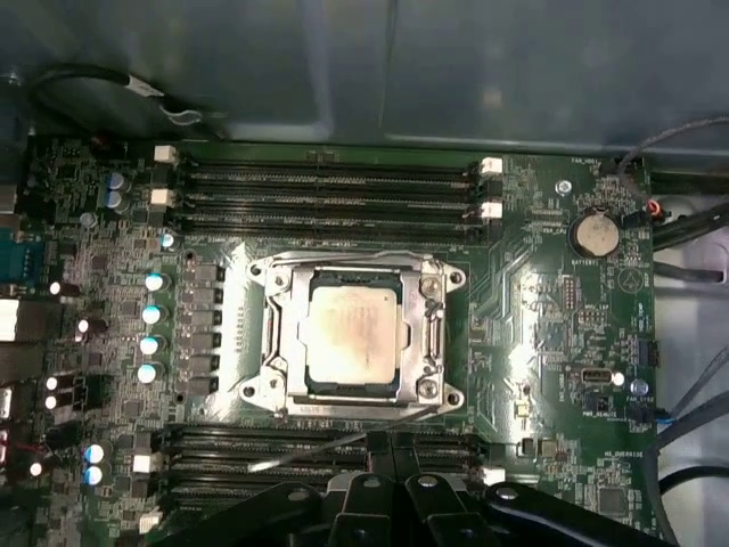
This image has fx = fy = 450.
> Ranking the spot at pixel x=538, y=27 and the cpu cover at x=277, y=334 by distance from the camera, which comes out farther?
cpu cover at x=277, y=334
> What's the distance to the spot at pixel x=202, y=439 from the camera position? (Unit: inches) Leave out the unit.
8.0
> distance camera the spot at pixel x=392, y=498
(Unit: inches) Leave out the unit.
4.1
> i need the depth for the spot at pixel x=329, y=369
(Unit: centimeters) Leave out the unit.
20.2
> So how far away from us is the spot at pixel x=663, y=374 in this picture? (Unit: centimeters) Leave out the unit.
22.4
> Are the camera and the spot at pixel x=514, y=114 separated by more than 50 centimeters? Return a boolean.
False
